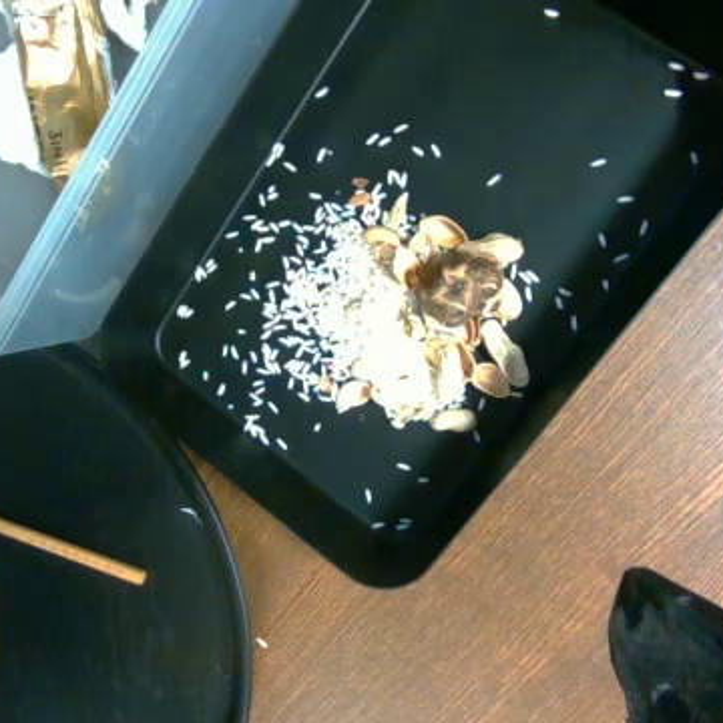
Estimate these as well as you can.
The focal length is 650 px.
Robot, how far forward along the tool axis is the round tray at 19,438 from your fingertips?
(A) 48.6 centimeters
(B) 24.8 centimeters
B
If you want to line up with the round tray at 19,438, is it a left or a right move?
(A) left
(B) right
A
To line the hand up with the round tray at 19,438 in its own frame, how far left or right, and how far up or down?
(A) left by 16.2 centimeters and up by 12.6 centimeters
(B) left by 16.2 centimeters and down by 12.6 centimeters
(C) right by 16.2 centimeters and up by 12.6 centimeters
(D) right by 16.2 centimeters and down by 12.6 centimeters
B
